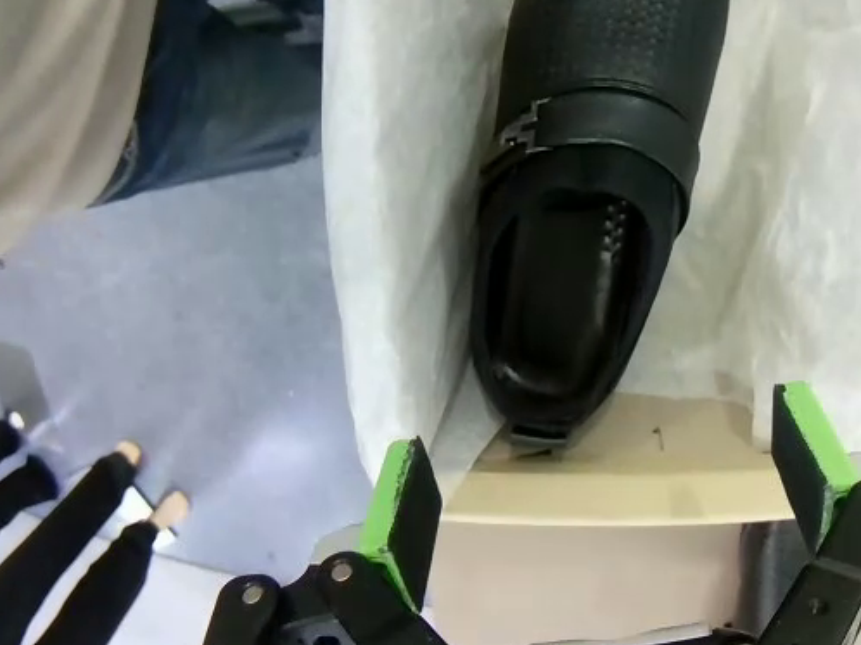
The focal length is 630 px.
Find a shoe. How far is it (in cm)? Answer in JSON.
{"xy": [597, 142], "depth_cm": 20.5}
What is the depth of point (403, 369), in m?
0.220
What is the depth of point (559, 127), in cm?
21.0
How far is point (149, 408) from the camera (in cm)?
154.7
